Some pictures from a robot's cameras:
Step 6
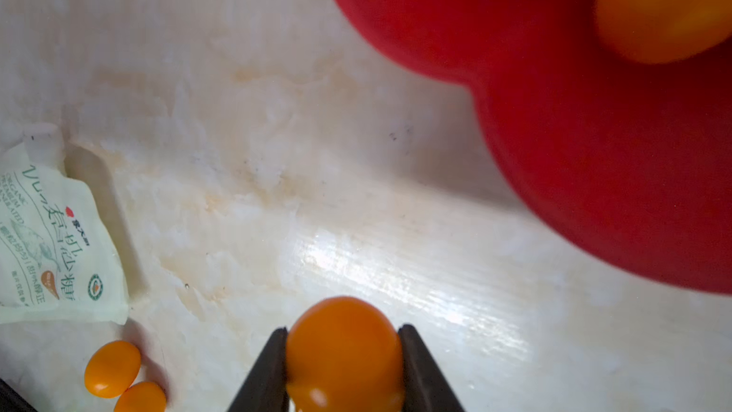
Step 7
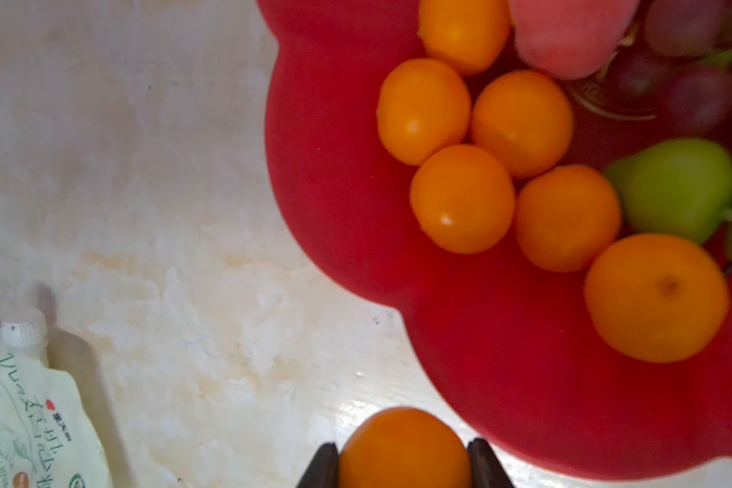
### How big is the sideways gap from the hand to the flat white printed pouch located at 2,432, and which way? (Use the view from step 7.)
Taken left-right from the claw, the flat white printed pouch located at 2,432 is located 29.1 cm to the left.

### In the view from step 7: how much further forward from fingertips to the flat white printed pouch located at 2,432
Along where the gripper points, the separation between its tips and the flat white printed pouch located at 2,432 is 13.1 cm.

